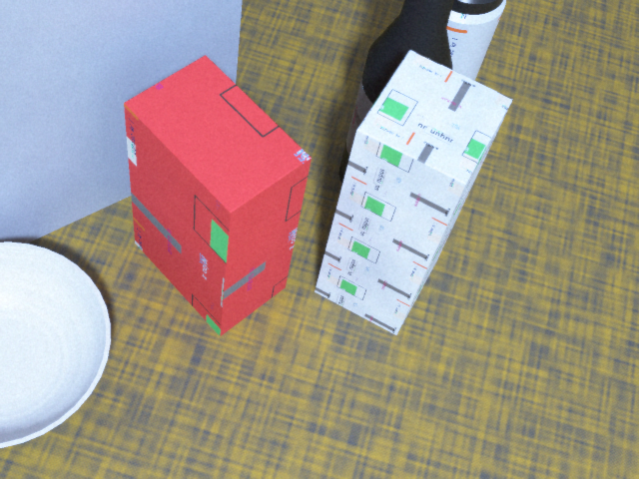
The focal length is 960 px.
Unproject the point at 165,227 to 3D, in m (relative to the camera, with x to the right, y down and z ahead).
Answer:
(-0.104, -0.008, 0.649)

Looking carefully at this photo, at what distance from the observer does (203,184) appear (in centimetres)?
55.6

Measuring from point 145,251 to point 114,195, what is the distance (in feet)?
0.172

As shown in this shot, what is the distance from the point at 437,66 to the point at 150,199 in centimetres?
20.8

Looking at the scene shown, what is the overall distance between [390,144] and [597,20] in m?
0.448

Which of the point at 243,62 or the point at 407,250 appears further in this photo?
the point at 243,62

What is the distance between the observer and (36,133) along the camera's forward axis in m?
0.618

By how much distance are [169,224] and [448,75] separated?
207 mm

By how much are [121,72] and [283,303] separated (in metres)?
0.207

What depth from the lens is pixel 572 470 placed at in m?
0.675

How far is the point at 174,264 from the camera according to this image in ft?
2.231

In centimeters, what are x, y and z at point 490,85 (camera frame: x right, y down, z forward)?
(15.1, -13.6, 84.7)

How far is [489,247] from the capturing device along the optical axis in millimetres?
761

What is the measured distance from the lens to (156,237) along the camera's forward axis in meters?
0.675

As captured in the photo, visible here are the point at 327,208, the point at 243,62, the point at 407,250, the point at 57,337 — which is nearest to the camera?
the point at 407,250

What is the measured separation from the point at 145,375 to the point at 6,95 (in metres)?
0.216

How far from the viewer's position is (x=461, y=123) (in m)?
0.560

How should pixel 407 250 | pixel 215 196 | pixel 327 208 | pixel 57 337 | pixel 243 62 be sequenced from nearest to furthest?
pixel 215 196 → pixel 407 250 → pixel 57 337 → pixel 327 208 → pixel 243 62

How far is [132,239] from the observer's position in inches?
28.53

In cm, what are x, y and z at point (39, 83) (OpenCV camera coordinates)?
(-16.9, -9.4, 58.2)

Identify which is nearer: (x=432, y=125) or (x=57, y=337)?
(x=432, y=125)

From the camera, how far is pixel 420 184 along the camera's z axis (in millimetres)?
558

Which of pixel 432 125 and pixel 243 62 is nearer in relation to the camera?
pixel 432 125
